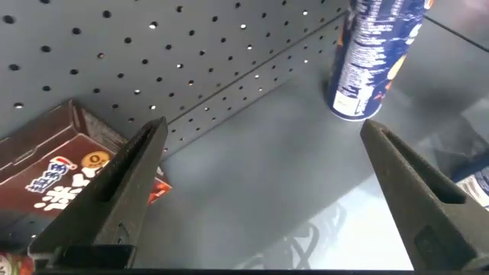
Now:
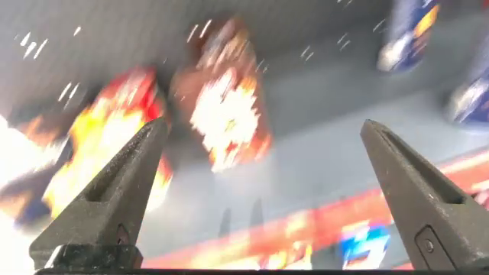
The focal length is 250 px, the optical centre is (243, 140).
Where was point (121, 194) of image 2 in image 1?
on the gripper
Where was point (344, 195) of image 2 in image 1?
out of view
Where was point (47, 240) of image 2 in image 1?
on the gripper
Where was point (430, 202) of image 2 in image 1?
on the gripper
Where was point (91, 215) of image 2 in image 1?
on the gripper
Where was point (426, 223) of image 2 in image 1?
on the gripper
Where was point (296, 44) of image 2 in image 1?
[204, 97]
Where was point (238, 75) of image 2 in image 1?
out of view
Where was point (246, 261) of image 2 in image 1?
out of view
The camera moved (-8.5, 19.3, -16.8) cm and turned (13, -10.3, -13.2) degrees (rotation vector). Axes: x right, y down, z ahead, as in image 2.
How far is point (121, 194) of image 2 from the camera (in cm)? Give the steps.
Same point in image 1: it moves with the camera, so can't triangulate
Depth ≈ 7.7 cm
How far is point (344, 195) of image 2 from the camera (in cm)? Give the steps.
Same point in image 1: out of view, so can't triangulate
Depth ≈ 29.0 cm
